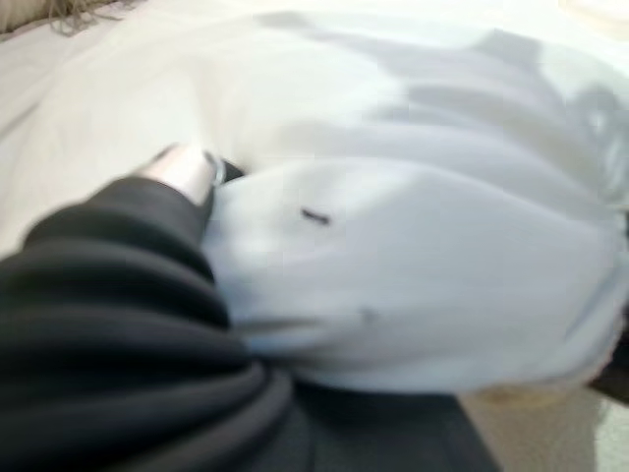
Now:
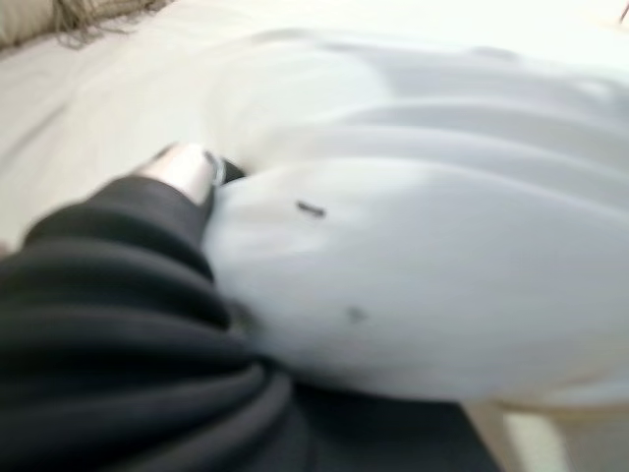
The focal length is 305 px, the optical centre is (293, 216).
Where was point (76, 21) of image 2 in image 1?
[69, 7]
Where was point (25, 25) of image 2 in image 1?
[17, 12]
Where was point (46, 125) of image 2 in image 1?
[28, 116]
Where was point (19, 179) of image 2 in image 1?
out of view
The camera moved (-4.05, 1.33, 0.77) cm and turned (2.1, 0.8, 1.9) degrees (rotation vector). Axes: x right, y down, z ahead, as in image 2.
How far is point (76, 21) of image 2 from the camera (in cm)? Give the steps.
In image 1: (69, 7)
Lens distortion: too large to triangulate
Depth by eye ≈ 75.3 cm
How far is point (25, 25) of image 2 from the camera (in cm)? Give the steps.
In image 1: (17, 12)
Lens distortion: too large to triangulate
Depth by eye ≈ 66.3 cm
